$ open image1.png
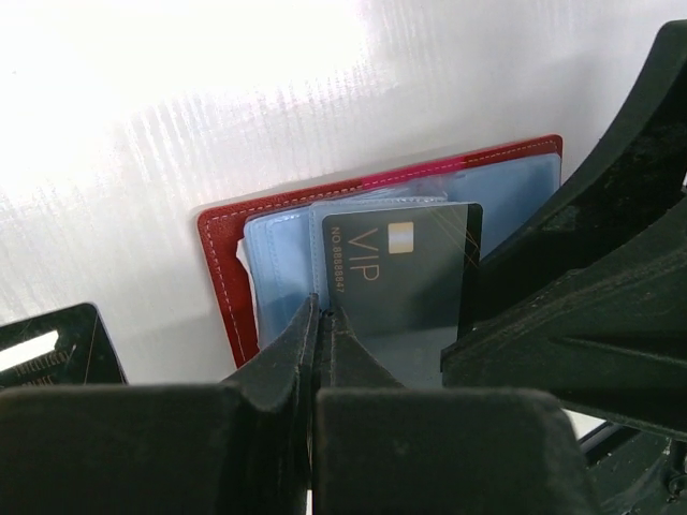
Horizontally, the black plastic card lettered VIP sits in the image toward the left.
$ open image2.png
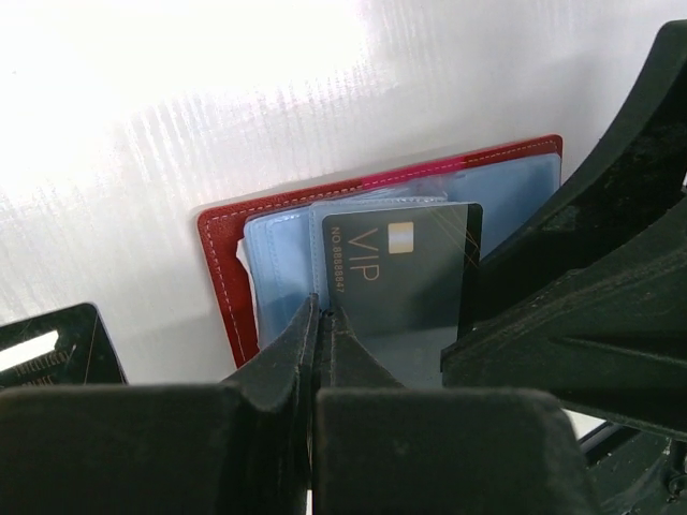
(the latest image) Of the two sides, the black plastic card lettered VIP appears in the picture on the left.
